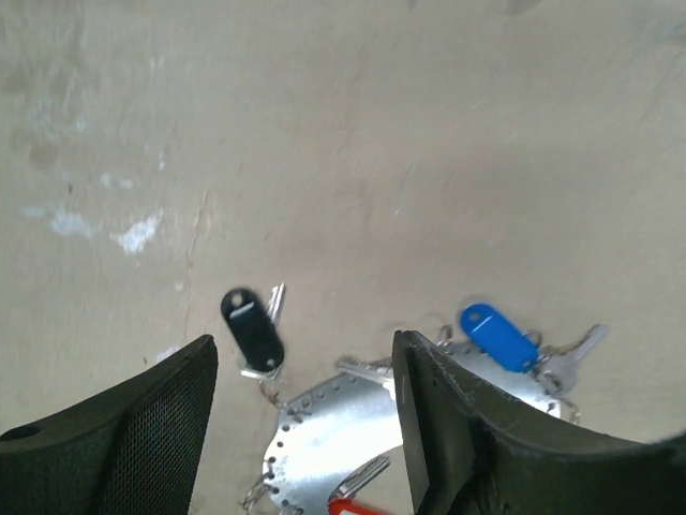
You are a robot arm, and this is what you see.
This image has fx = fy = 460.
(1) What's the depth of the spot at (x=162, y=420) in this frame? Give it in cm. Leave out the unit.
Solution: 8.7
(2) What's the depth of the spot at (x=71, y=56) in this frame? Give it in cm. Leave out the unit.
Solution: 23.1
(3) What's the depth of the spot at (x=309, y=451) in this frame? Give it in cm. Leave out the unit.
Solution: 26.1
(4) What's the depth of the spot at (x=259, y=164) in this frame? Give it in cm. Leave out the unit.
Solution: 24.4
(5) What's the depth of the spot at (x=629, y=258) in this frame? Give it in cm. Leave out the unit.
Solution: 26.7
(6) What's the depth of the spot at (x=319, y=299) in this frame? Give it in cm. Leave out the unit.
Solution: 25.4
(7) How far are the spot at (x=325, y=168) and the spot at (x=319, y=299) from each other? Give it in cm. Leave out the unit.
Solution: 7.1
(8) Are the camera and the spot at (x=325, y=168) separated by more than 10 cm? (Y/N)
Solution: Y
